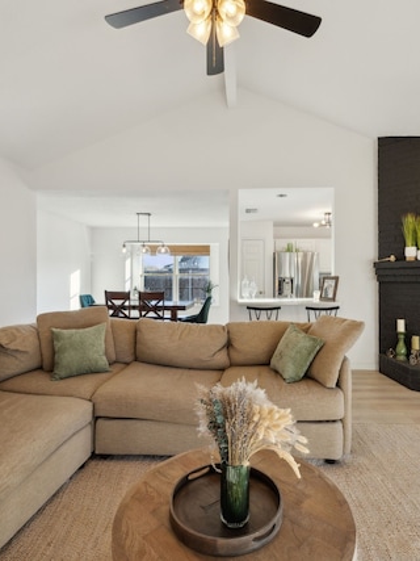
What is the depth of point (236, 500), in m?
1.02
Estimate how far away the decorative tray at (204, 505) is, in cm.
106.1
